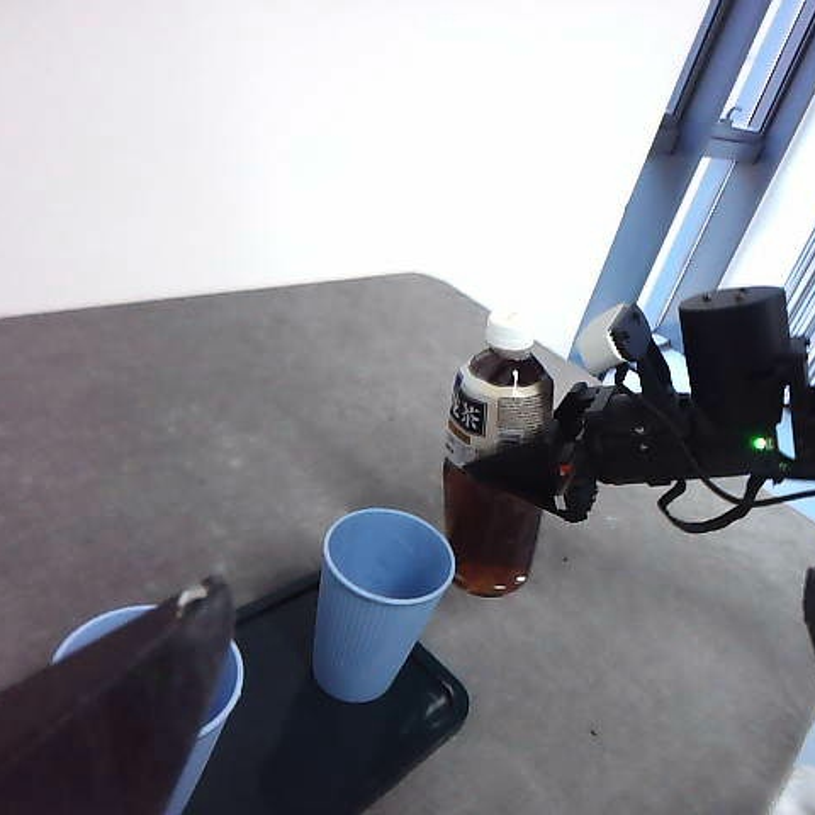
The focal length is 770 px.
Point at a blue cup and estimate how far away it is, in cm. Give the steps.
Position in the image: (389, 561)
Edge pixels: (374, 699), (393, 509)
Apparent size = √((393 − 374)² + (699 − 509)²) = 191 px
Actual size ≈ 12.8 cm
Depth = focal length × actual size ÷ apparent size = 770 × 12.8 ÷ 191 = 51.6 cm
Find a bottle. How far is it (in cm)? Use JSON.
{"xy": [501, 398], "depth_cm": 52.0}
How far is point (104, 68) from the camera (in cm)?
69.6
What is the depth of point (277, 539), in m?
0.630
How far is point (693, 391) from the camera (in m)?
0.471
